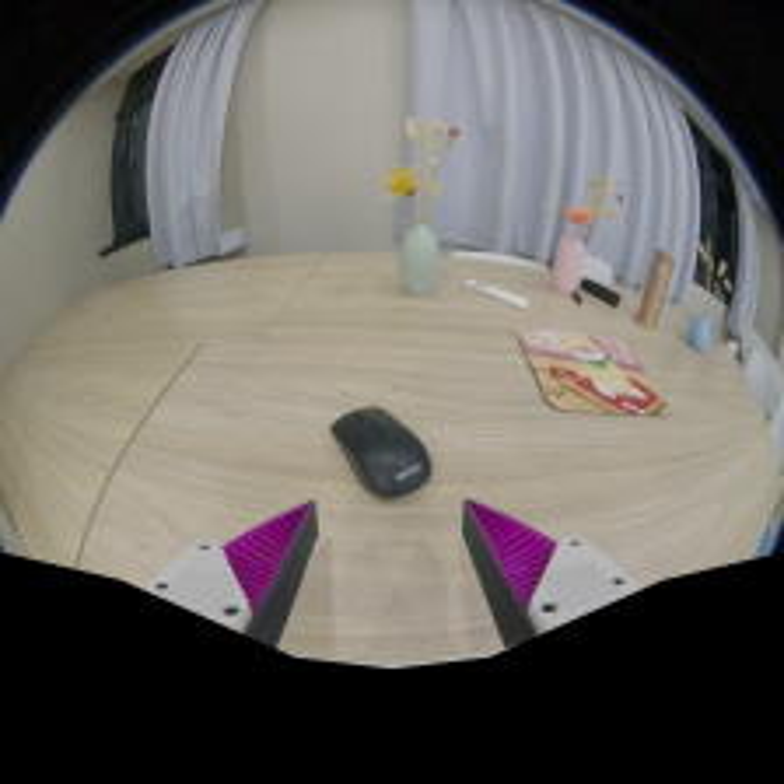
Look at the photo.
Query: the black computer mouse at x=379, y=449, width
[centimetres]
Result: 5.8
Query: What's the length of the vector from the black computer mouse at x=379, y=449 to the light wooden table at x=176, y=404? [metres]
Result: 0.273
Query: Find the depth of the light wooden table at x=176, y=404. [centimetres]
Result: 31.6
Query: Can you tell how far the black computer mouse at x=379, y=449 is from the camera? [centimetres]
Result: 24.4
